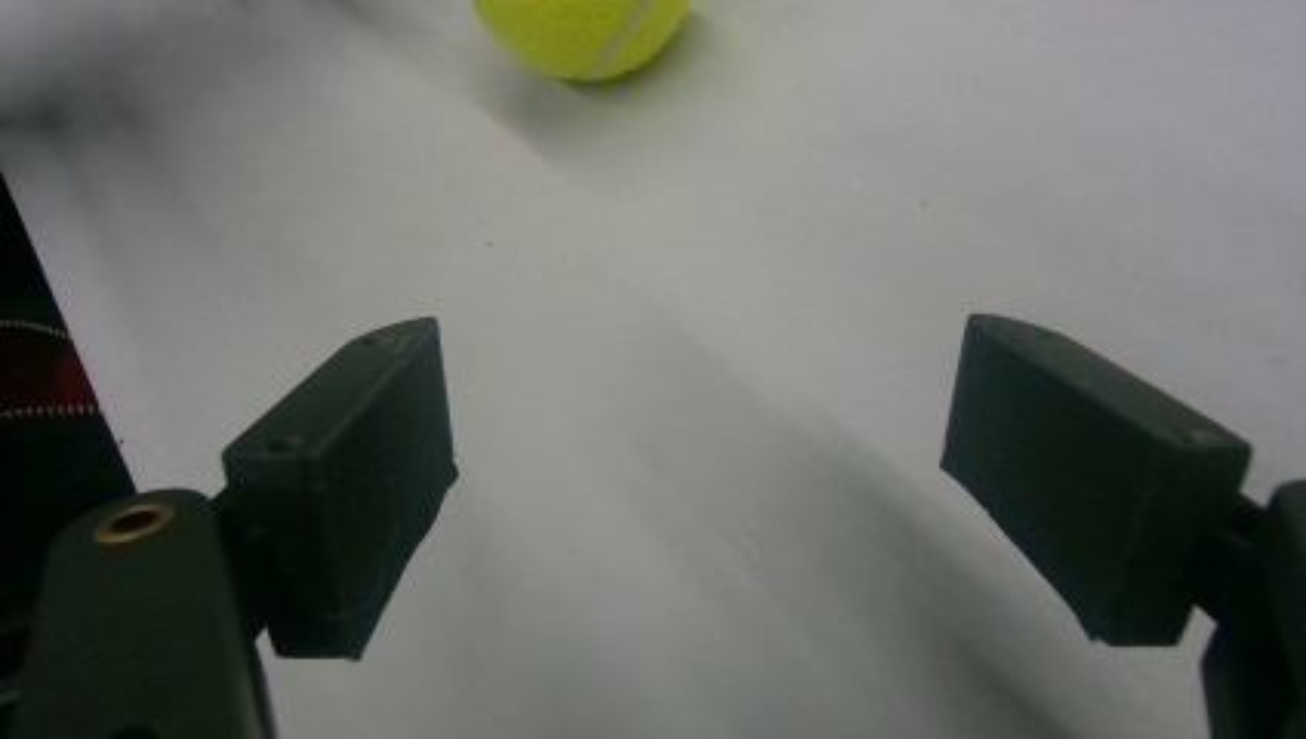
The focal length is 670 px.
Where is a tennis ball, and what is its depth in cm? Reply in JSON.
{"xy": [586, 38], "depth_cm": 16.6}
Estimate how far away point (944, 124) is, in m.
0.160
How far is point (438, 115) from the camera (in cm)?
21.8
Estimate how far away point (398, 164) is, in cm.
21.2
